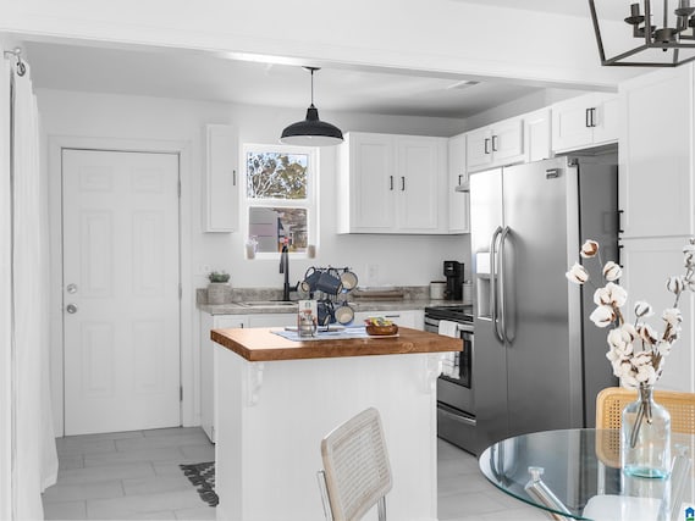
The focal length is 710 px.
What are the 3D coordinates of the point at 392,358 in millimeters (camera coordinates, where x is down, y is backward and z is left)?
(456, -3340, -211)

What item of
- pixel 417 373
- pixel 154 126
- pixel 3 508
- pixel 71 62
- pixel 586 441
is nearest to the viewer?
pixel 586 441

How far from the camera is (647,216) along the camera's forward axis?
344cm

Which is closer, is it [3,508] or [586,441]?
[586,441]

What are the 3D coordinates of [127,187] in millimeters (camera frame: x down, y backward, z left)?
(-558, -5396, 1673)

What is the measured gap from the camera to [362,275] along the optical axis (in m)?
6.07

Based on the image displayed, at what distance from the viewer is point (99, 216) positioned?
5.31m

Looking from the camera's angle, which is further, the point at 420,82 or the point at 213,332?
the point at 420,82

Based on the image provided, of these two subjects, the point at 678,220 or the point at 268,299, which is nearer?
the point at 678,220

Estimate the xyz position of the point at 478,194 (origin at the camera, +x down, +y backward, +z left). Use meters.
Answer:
(-0.42, -4.54, -0.83)

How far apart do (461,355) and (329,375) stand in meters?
1.79

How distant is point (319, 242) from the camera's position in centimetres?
593

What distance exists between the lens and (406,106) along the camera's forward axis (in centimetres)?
585

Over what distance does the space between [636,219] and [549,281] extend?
0.58m

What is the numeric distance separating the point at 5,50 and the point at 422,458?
2.55m

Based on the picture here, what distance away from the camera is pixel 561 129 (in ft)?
14.9

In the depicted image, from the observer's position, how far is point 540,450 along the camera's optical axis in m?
2.11

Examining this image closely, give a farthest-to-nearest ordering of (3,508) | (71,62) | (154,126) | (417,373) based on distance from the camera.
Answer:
(154,126)
(71,62)
(417,373)
(3,508)

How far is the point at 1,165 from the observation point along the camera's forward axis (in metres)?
2.75

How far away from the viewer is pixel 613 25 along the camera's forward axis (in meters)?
3.74

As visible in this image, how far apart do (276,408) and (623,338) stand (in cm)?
177

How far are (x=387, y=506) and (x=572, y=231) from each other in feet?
5.53

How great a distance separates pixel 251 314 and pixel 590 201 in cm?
244
